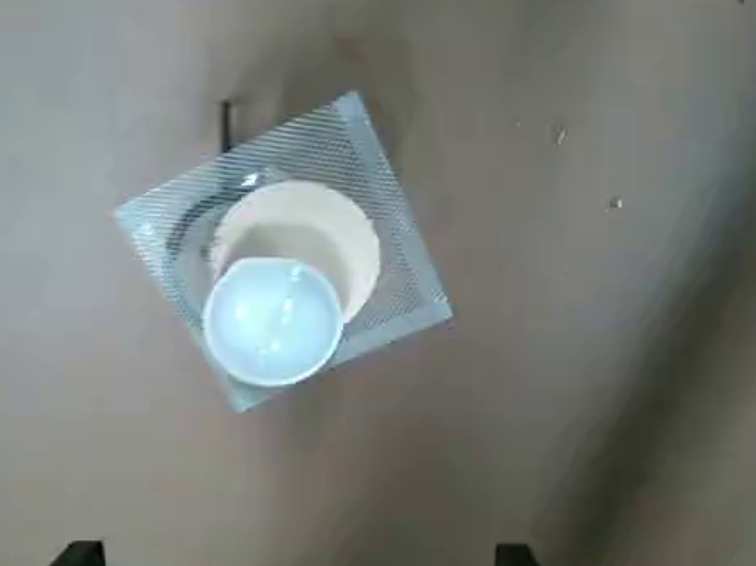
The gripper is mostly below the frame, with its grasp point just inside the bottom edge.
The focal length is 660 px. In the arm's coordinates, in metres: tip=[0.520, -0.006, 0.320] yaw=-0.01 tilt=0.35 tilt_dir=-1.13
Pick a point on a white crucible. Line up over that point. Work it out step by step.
White crucible: pixel (276, 322)
Where the gripper would land: (269, 292)
Error right in the image ≈ 0.002 m
Error up in the image ≈ -0.015 m
Image right, in the arm's axes = (cos(yaw), sin(yaw)) = (cos(-0.01), sin(-0.01)) = (1.000, -0.010)
Image up, in the arm's axes = (-sin(yaw), cos(yaw)) = (0.010, 1.000)
Move = error right × image right + error up × image up = 0.002 × (1.000, -0.010) + (-0.015) × (0.010, 1.000) = (0.002, -0.015) m
Target = tip + move = (0.520, -0.006) + (0.002, -0.015) = (0.522, -0.021) m
Distance to move = √(0.002² + (-0.015)²) = 0.015 m
Lined up before moving (within 0.02 m)? 0.015 < 0.02, so yes
